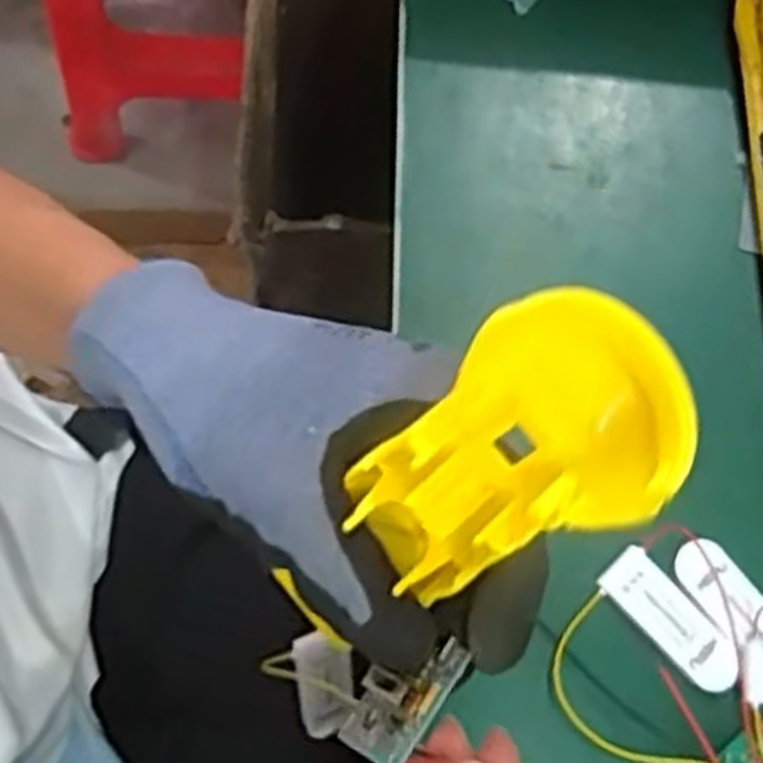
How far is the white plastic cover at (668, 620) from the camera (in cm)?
38.5
